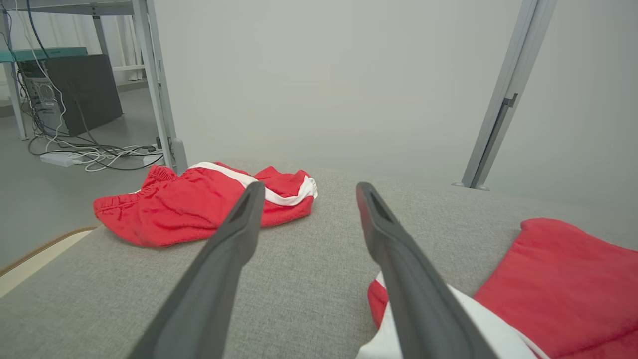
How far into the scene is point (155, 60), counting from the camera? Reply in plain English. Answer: From the viewpoint of this photo, point (155, 60) is 31.2 in away.
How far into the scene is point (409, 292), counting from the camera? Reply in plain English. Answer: From the viewpoint of this photo, point (409, 292) is 2.5 in away.
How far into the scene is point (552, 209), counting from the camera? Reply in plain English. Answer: From the viewpoint of this photo, point (552, 209) is 14.6 in away.
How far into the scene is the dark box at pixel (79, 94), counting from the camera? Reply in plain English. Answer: From the viewpoint of this photo, the dark box at pixel (79, 94) is 56.7 in away.
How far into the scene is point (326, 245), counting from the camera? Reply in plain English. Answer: From the viewpoint of this photo, point (326, 245) is 10.8 in away.
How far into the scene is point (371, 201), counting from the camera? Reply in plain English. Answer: From the viewpoint of this photo, point (371, 201) is 3.7 in away.
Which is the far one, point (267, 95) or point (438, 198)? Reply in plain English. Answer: Seen from the camera, of point (267, 95) and point (438, 198) the further one is point (267, 95).
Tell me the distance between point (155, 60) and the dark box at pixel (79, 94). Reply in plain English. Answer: The real-world distance between point (155, 60) and the dark box at pixel (79, 94) is approximately 44.7 in.
